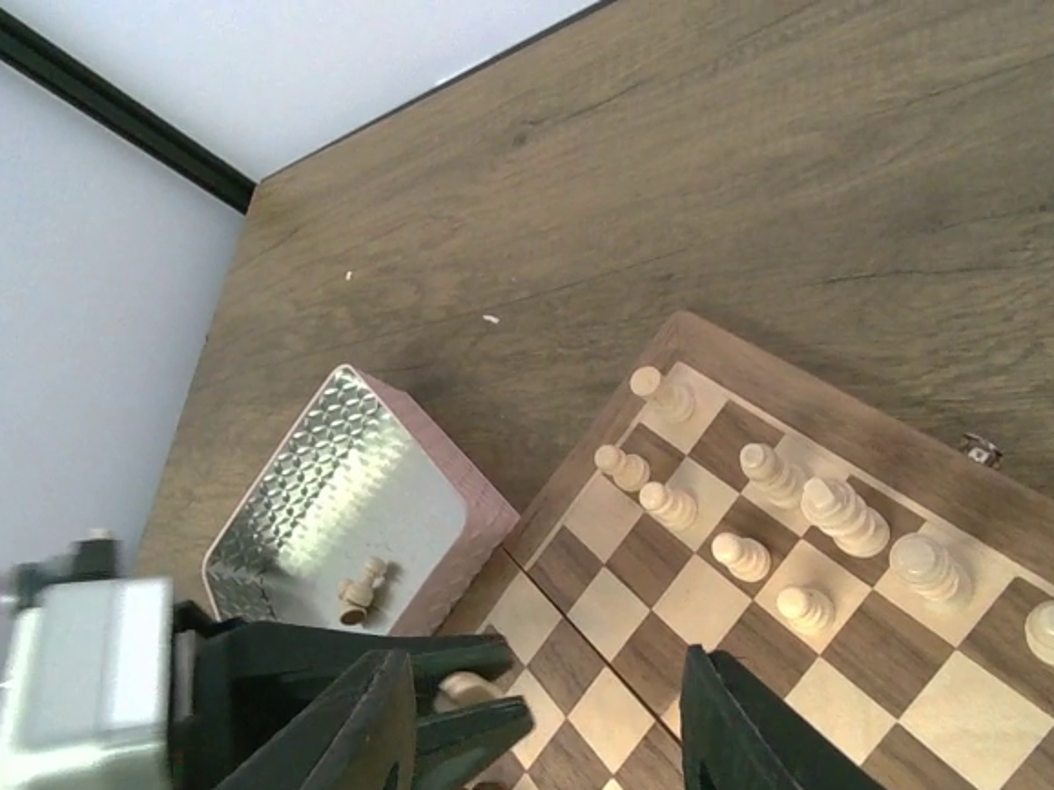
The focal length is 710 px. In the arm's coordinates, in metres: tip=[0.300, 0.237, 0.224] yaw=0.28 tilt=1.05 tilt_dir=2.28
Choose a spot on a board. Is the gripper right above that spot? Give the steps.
Board: at (998, 743)
Spot straight below the gripper: (883, 756)
Offset right in the picture ~ 0.033 m
Offset up in the picture ~ 0.003 m
Picture right, in the arm's axes = (cos(yaw), sin(yaw)) = (cos(0.28), sin(0.28)) = (0.961, 0.276)
Picture up, in the arm's axes = (-sin(yaw), cos(yaw)) = (-0.276, 0.961)
Move = offset right * picture right + offset up * picture up = 0.033 * (0.961, 0.276) + 0.003 * (-0.276, 0.961) = (0.031, 0.012) m
Target = tip + move = (0.300, 0.237) + (0.031, 0.012) = (0.331, 0.249) m
Length of the move = sqrt(0.031**2 + 0.012**2) = 0.033 m
Lined up (within 0.02 m)? 0.033 >= 0.02, so no
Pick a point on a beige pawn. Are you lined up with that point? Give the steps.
Beige pawn: at (666, 396)
Spot straight below the gripper: (883, 756)
Offset right in the picture ~ -0.053 m
Offset up in the picture ~ 0.139 m
Picture right, in the arm's axes = (cos(yaw), sin(yaw)) = (cos(0.28), sin(0.28)) = (0.961, 0.276)
Picture up, in the arm's axes = (-sin(yaw), cos(yaw)) = (-0.276, 0.961)
Move = offset right * picture right + offset up * picture up = -0.053 * (0.961, 0.276) + 0.139 * (-0.276, 0.961) = (-0.089, 0.119) m
Target = tip + move = (0.300, 0.237) + (-0.089, 0.119) = (0.211, 0.356) m
Length of the move = sqrt((-0.089)**2 + 0.119**2) = 0.149 m
Lined up (within 0.02 m)? 0.149 >= 0.02, so no
